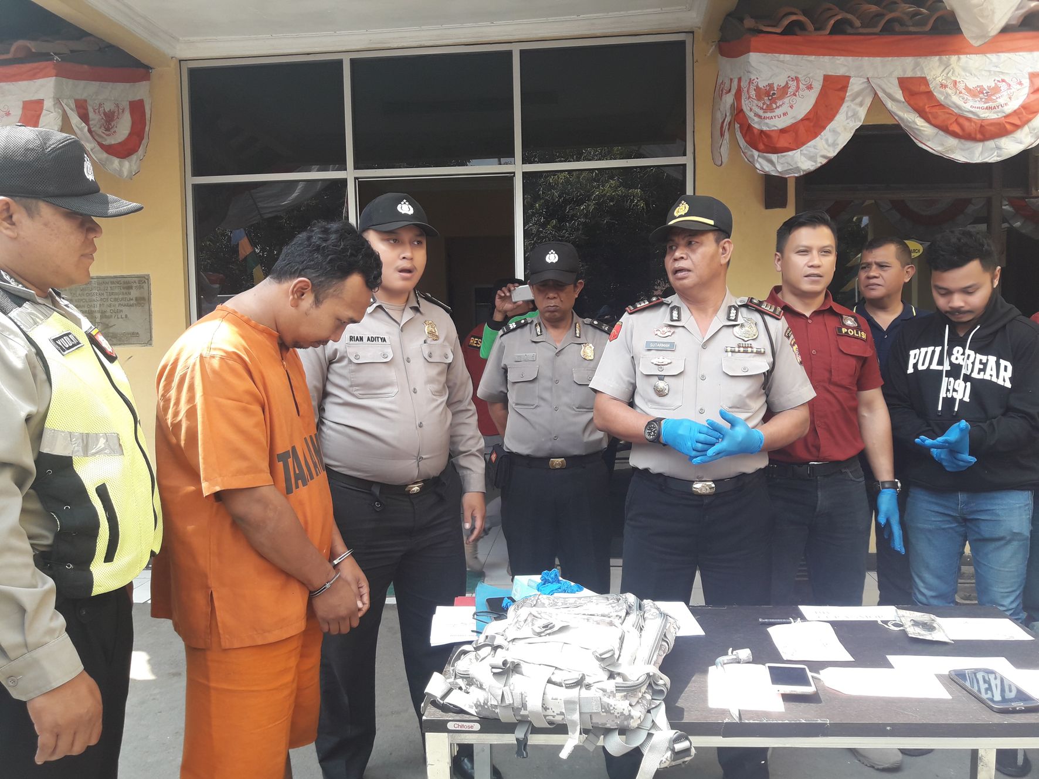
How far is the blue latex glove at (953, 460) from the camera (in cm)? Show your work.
Endpoints: (930, 451), (976, 461)
Real span ≈ 14.0 cm
Span in pixels = sqrt((976 - 930)^2 + (461 - 451)^2) = 47 px
Focal length ≈ 840 px
Distance from the camera = focal length * real span / span in pixels = 840 * 14.0 / 47 = 250.2 cm
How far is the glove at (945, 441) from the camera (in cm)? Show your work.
Endpoints: (914, 439), (969, 442)
Real span ≈ 16.0 cm
Span in pixels = sqrt((969 - 914)^2 + (442 - 439)^2) = 55 px
Distance from the camera = focal length * real span / span in pixels = 840 * 16.0 / 55 = 244.4 cm
